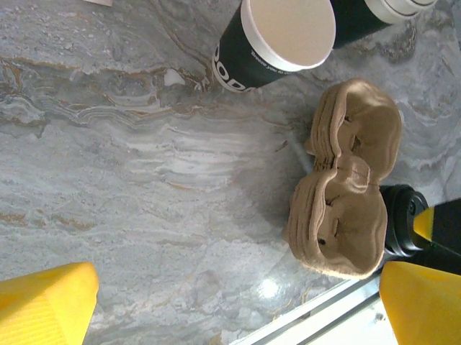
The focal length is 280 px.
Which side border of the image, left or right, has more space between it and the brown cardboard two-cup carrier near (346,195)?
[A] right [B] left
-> B
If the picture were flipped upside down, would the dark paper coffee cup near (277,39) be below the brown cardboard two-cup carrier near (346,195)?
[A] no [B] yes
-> B
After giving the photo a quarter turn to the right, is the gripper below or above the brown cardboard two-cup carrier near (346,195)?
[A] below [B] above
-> B
